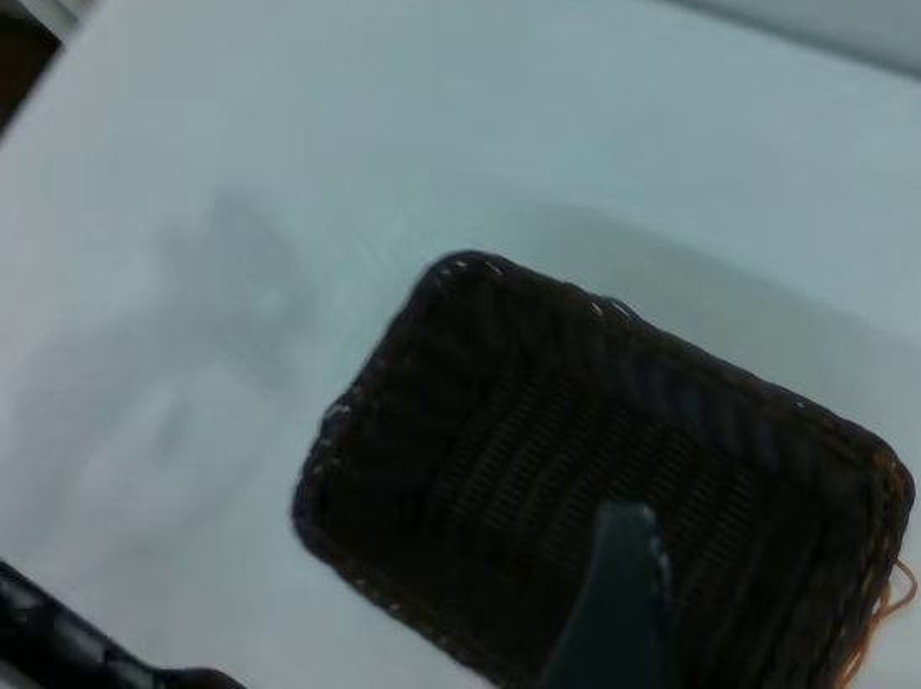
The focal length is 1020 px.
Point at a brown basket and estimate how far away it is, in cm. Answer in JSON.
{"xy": [515, 399], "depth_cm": 68.2}
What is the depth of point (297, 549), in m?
0.718
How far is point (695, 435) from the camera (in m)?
0.632
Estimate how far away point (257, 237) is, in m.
0.819
